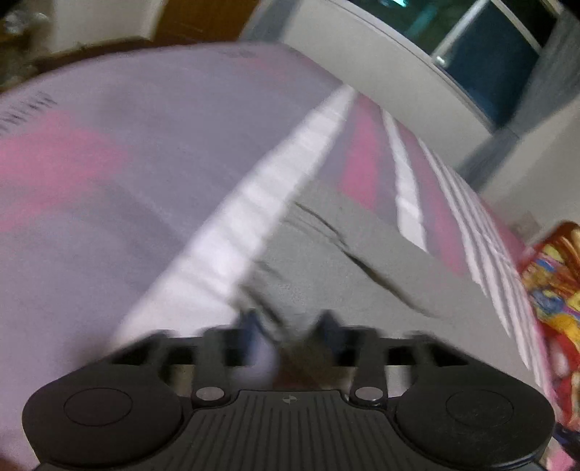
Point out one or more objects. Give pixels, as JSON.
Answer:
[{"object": "pants", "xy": [344, 275]}]

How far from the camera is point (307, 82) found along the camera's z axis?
60.2cm

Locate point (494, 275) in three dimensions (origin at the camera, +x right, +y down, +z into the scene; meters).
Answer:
(0.488, 0.058, 0.510)

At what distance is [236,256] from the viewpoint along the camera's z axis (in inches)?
7.01

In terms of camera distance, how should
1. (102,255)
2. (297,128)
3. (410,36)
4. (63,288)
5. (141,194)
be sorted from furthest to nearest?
(410,36)
(297,128)
(141,194)
(102,255)
(63,288)

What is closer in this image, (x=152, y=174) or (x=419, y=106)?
(x=152, y=174)

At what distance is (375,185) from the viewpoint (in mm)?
378

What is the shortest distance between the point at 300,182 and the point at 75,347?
9.61 inches

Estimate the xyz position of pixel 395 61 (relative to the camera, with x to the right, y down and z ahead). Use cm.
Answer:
(71.5, -128.7, 140.6)

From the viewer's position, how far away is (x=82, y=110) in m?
0.17

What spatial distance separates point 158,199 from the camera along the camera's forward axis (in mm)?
170

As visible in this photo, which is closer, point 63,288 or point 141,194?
point 63,288

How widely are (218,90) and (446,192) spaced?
634mm

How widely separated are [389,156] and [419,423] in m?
0.57

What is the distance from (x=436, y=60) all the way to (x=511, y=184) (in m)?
1.21

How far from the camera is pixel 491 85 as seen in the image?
1307 millimetres

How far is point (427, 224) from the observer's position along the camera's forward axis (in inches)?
15.97

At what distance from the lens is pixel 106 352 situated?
0.10 m
